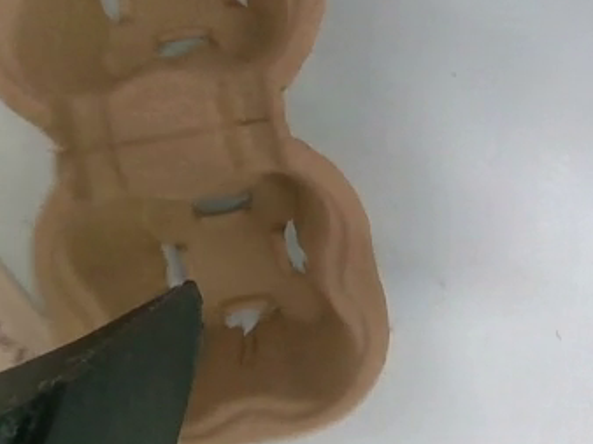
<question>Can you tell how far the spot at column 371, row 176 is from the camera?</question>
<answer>I'd estimate 25.5 cm.</answer>
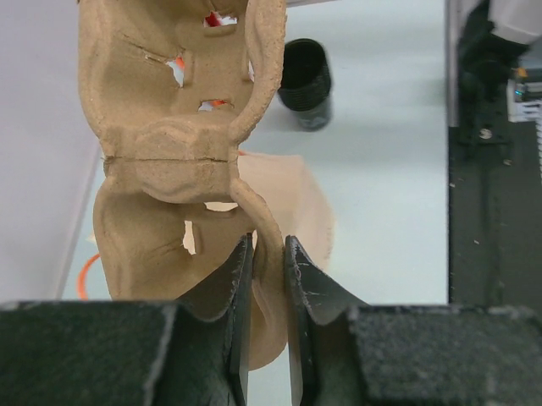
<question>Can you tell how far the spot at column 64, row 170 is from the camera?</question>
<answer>I'd estimate 70.0 cm.</answer>
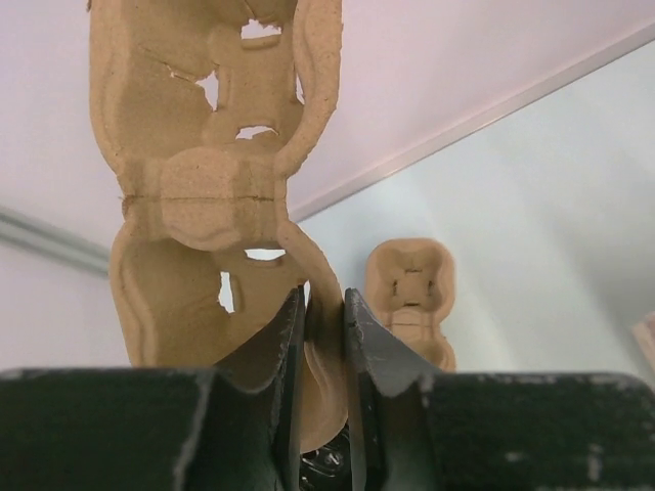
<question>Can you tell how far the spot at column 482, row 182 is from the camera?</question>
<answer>I'd estimate 54.9 cm.</answer>
